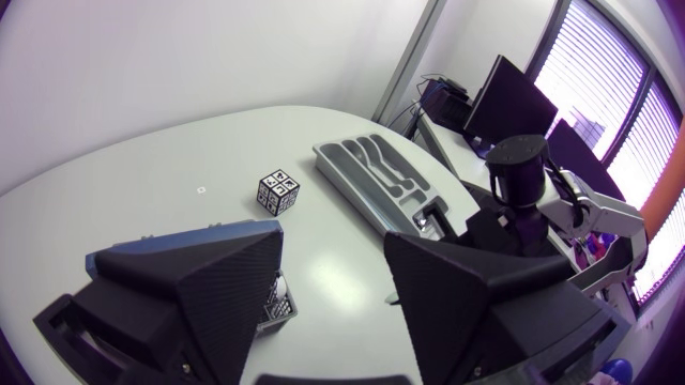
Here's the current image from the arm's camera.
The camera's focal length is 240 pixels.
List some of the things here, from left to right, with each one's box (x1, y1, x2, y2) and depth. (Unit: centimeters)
black and white cube: [257, 170, 300, 216], 46.1 cm
gray cutlery tray: [313, 134, 448, 240], 64.5 cm
black computer monitor: [465, 56, 558, 157], 99.1 cm

